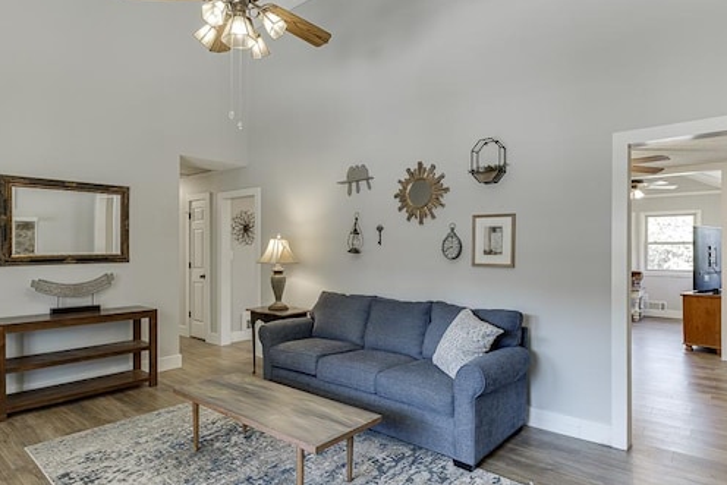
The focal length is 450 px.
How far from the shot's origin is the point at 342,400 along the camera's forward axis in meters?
3.45

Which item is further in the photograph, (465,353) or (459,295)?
(459,295)

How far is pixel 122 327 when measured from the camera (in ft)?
15.0

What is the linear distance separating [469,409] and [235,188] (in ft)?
14.5

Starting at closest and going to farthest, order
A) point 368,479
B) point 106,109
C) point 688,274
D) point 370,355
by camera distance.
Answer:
point 368,479, point 370,355, point 106,109, point 688,274

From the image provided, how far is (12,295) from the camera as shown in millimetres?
3818

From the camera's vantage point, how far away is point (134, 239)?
4.68 meters

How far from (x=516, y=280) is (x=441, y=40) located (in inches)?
87.3

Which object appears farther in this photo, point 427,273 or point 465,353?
point 427,273

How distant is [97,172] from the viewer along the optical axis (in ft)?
14.4

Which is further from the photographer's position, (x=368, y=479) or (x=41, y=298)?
(x=41, y=298)

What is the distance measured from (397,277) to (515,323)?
4.26 feet

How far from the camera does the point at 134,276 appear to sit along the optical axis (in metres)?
4.66

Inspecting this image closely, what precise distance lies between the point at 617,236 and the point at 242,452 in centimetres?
296

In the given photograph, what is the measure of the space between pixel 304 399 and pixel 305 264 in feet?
8.48

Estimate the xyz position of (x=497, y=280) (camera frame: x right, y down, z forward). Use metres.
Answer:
(1.10, 0.32, 3.73)

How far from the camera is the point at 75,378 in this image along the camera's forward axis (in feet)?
13.8

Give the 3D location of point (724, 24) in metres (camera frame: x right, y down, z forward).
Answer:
(2.16, -1.30, 2.86)

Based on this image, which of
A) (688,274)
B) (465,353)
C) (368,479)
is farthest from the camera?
(688,274)

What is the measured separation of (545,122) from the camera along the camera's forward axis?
351 cm

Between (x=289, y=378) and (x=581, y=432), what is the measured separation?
2345mm

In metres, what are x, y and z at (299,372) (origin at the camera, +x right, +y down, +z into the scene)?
(-0.56, 1.14, 3.81)

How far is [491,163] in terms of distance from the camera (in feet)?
12.4
